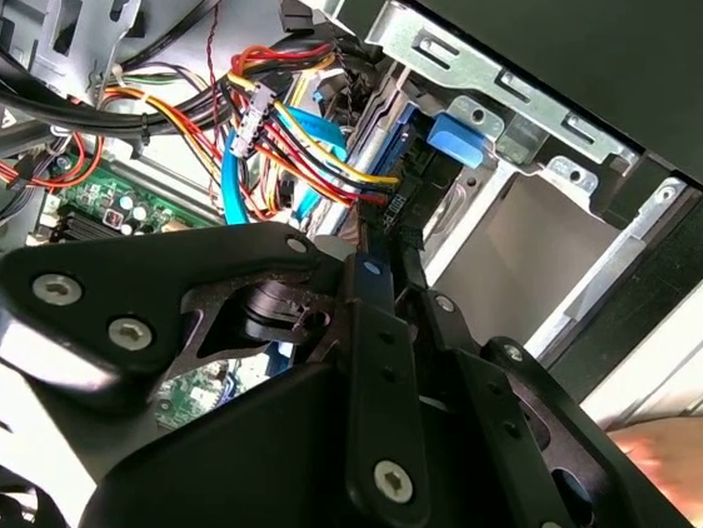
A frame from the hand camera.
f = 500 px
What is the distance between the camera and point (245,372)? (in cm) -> 35.3 centimeters
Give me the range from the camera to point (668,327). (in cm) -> 35.8 centimeters
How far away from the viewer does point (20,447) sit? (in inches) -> 2.8 inches
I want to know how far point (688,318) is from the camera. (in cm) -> 35.4 centimeters
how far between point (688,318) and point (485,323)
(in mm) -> 202 millimeters
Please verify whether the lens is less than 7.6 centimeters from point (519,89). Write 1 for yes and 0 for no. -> 0
